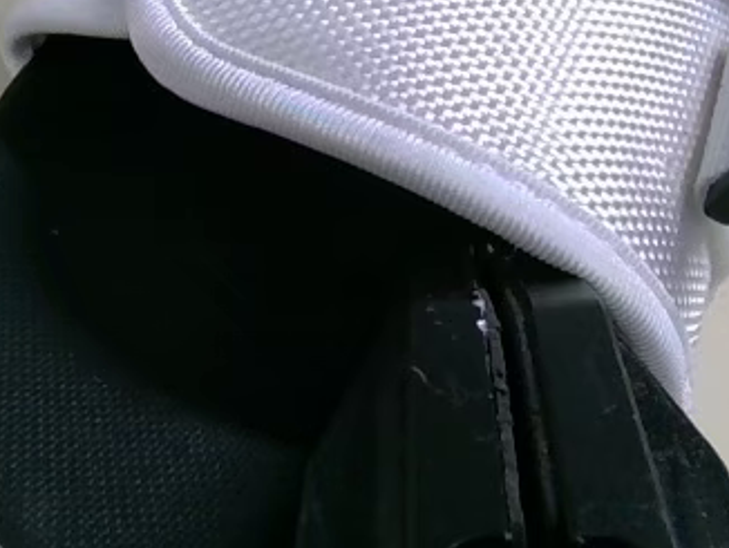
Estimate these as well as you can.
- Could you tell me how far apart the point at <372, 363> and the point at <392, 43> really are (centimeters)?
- 2.9 cm
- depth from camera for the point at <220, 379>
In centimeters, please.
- 9.8 cm
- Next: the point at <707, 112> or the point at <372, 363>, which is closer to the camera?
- the point at <372, 363>
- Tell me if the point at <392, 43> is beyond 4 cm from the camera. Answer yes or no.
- yes
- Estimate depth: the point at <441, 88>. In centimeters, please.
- 7.7 cm
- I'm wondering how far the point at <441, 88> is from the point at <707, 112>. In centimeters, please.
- 3.7 cm
